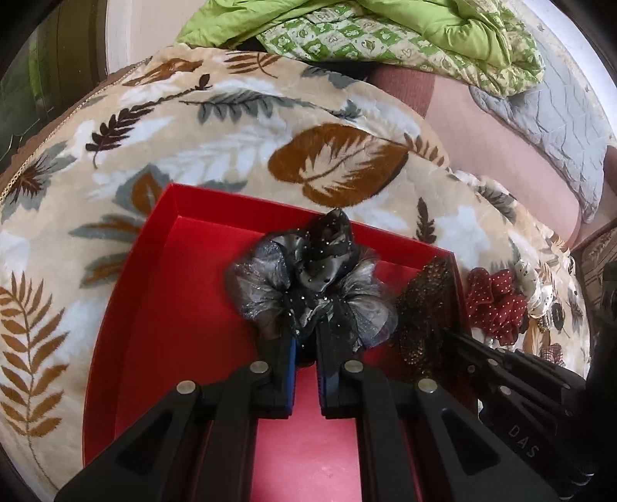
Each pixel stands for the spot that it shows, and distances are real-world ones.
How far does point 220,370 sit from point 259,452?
2.19 inches

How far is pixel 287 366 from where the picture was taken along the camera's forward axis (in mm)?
80

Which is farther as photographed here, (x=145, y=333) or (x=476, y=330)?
(x=476, y=330)

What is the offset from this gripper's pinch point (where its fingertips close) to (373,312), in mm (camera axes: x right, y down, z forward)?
(39, -4, 2)

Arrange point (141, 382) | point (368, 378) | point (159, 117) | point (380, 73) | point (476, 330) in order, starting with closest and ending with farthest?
point (368, 378) < point (141, 382) < point (476, 330) < point (159, 117) < point (380, 73)

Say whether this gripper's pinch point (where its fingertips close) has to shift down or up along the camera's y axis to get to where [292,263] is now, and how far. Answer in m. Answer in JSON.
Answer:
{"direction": "up", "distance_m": 0.032}

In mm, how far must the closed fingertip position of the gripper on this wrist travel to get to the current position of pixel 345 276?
34

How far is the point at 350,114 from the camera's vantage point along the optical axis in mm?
295

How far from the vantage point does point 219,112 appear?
229mm

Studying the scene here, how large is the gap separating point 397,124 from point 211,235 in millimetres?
302

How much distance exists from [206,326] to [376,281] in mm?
111

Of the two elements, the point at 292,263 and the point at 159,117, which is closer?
the point at 292,263

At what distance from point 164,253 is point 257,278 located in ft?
0.264

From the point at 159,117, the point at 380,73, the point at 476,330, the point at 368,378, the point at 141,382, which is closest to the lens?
the point at 368,378

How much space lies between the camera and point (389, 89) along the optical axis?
0.308 metres

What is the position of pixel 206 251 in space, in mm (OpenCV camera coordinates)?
(-71, -6, 159)

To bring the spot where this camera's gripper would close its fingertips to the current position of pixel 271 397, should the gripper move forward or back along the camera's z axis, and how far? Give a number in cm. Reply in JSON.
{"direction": "back", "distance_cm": 6.3}

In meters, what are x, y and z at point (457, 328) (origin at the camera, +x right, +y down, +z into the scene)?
(0.099, 0.045, 0.128)

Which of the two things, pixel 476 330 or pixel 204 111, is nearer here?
pixel 476 330

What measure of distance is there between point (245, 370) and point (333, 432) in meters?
0.088

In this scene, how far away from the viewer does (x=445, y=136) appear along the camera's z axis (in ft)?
1.060

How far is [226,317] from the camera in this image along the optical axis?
0.140 meters

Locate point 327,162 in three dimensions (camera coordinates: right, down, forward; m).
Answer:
(0.022, -0.105, 0.242)

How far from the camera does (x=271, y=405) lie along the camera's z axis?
65 millimetres

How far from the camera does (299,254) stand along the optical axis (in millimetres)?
126

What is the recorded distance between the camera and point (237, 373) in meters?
0.075

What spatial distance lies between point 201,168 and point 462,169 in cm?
42.6
